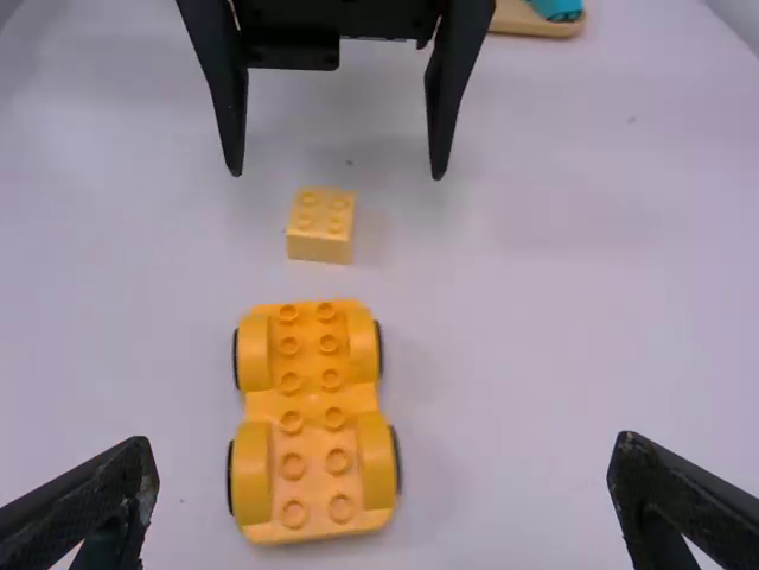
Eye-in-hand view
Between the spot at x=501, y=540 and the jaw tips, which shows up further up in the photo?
the jaw tips

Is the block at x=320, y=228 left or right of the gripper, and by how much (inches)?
1.2in to the left

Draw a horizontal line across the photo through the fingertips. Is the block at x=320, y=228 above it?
yes

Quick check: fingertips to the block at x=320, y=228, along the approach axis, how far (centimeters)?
around 15.4cm

